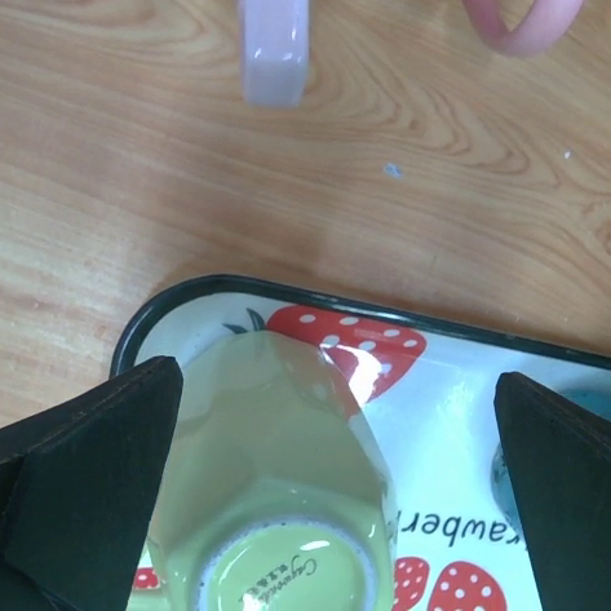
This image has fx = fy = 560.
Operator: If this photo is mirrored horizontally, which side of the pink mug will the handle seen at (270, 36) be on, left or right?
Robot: Right.
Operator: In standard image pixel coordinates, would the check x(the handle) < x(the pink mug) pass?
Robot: Yes.
